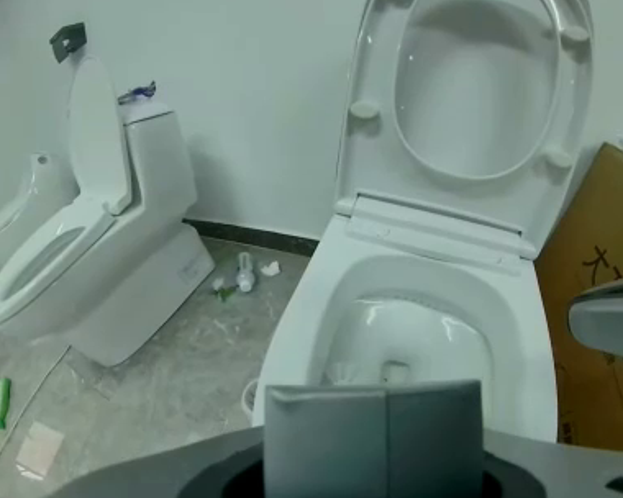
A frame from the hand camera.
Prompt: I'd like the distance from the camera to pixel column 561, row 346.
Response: 15.0 in.

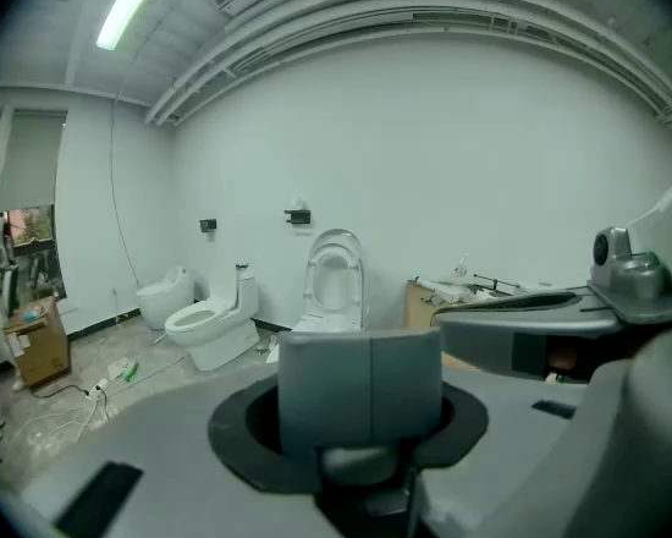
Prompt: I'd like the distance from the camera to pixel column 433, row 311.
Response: 29.2 in.

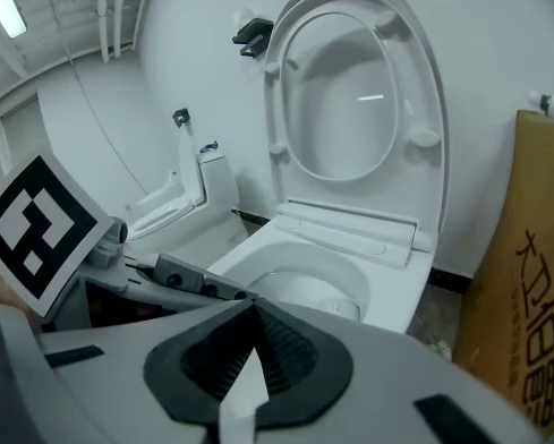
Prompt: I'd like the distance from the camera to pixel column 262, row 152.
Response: 36.1 in.

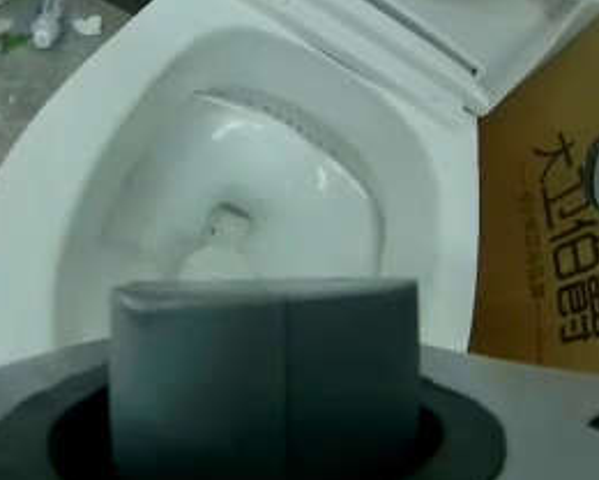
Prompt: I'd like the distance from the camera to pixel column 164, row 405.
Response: 2.7 in.

